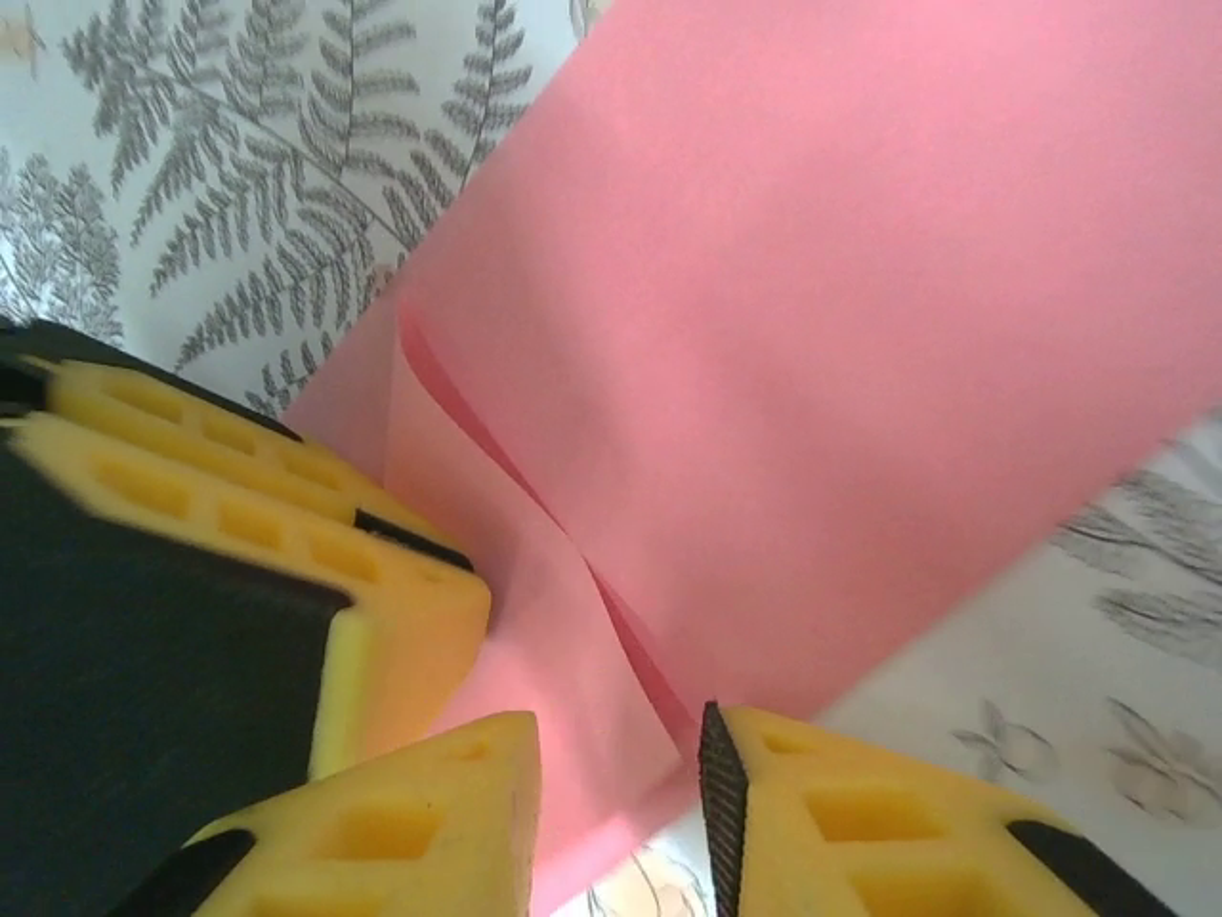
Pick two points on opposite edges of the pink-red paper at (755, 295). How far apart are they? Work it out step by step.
True size ≈ 9.6 cm
Endpoints: (574, 56), (976, 586)
Size in pixels = √((976 - 574)² + (586 - 56)²) = 665 px
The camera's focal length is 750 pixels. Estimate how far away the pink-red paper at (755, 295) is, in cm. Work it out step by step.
Distance from the camera = focal length · true size / size in pixels = 750 · 9.6 / 665 = 10.8 cm
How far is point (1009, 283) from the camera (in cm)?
9.2
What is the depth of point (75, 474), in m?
0.07
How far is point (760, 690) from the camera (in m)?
0.10
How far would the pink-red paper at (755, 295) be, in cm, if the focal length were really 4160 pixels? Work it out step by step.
Distance from the camera = focal length · true size / size in pixels = 4160 · 9.6 / 665 = 60.1 cm
